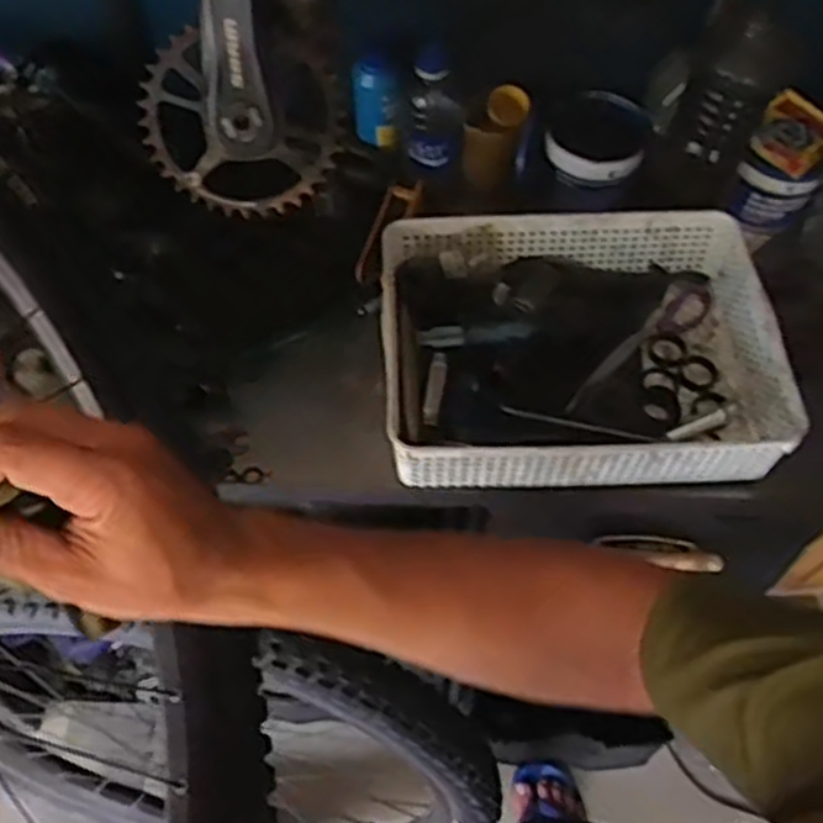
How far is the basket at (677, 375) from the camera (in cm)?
77.9
